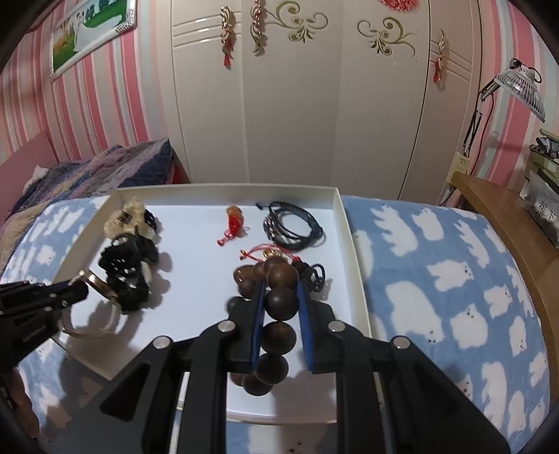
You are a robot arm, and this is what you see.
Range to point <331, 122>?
Approximately 83.9 centimeters.
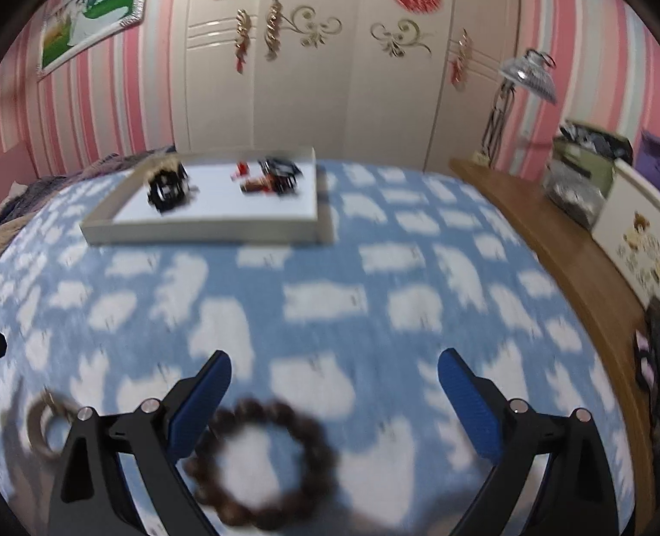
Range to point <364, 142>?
Approximately 109.5 centimeters.
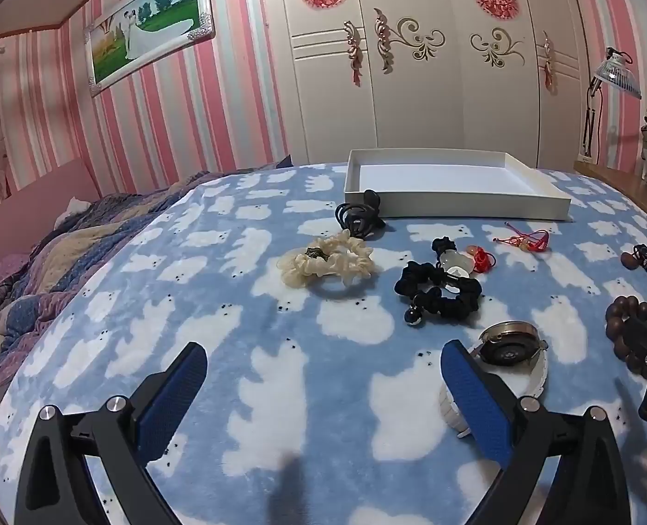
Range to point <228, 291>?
Approximately 25.8 centimeters.
